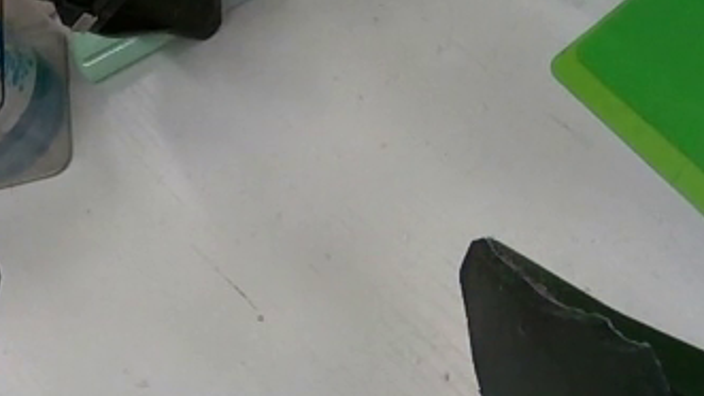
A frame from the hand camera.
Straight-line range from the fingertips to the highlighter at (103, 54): 0.233 metres.
